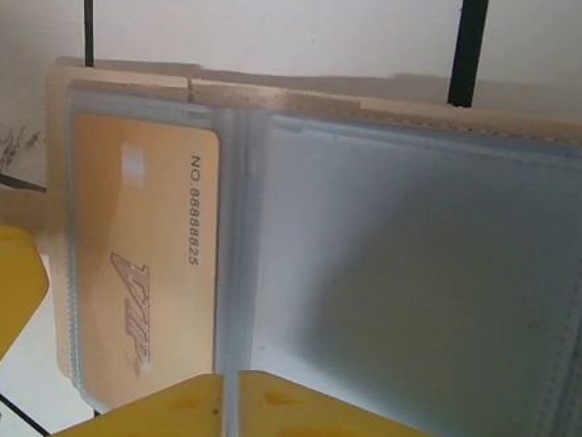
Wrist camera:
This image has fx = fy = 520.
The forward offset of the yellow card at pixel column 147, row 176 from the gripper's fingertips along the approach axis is 48 mm.
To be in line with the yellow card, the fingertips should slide 20 mm left.
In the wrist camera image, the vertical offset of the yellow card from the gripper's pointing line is 23 mm up.
